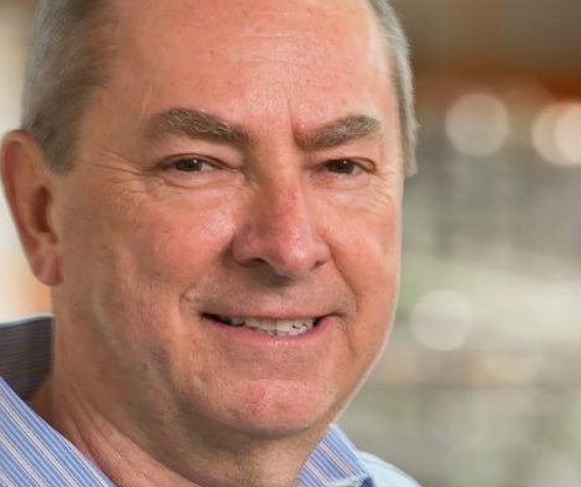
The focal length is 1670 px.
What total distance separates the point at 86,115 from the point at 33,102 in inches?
3.7

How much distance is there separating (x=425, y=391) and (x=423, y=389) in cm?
1

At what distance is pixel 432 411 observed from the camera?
5.05 meters

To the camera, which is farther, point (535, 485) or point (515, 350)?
point (515, 350)

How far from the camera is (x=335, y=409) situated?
1.45 m

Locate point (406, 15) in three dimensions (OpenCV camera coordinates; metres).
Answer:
(0.92, -1.80, 13.22)

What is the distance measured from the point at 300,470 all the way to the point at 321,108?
35 centimetres

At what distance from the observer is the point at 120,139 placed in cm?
142

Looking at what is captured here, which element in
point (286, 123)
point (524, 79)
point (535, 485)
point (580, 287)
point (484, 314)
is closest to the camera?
point (286, 123)

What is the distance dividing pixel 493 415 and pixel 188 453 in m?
3.62

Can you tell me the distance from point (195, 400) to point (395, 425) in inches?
153

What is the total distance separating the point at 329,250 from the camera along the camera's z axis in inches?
55.4

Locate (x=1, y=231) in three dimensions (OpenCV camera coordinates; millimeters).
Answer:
(-1809, -77, 10385)

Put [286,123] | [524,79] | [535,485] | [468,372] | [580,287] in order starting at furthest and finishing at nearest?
1. [524,79]
2. [580,287]
3. [468,372]
4. [535,485]
5. [286,123]

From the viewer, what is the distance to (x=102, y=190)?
1.43m

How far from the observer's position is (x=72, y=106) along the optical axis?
1471 millimetres

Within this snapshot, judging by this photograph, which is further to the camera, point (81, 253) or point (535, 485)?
point (535, 485)

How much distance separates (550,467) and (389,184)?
2.78 m

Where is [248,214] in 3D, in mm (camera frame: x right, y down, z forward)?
(-35, -24, 1373)

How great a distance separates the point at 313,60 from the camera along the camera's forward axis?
1412 mm

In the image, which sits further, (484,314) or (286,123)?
(484,314)

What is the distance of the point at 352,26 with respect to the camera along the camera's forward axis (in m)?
1.47

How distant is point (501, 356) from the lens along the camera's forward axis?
501cm
